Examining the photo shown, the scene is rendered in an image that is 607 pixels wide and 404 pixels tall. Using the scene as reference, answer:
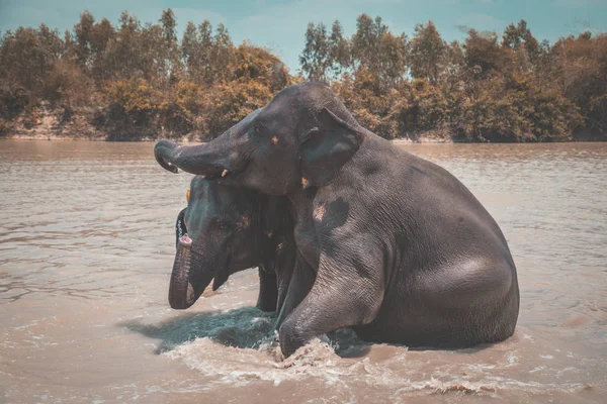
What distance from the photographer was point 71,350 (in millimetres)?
4371

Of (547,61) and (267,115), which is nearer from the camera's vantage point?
(267,115)

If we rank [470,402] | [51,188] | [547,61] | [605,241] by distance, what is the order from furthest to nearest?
[547,61], [51,188], [605,241], [470,402]

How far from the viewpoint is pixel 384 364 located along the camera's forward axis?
4039mm

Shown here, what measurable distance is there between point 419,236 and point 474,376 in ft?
3.14

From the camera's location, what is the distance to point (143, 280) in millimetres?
6621

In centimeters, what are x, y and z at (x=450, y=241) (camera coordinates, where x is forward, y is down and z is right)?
(410, 27, 99)

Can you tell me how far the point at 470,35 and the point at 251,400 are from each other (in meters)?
58.7

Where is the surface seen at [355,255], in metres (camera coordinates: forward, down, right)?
(3.97, 0.35, 0.34)

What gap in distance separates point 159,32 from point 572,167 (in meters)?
61.3

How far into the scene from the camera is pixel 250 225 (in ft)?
15.3

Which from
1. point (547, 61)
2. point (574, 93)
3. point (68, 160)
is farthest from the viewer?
point (547, 61)

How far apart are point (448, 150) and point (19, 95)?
1614 inches

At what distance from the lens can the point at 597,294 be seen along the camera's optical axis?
5.88 meters

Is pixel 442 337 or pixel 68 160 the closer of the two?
pixel 442 337

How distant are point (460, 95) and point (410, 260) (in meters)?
49.1

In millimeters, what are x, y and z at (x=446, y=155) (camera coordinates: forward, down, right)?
(29719, -2287, 6960)

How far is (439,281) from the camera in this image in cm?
405

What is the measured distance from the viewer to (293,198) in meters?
4.36

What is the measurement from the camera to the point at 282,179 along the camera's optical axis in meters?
4.25

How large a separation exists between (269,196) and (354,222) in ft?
2.89

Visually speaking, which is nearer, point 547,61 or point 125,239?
point 125,239

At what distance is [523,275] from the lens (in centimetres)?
670
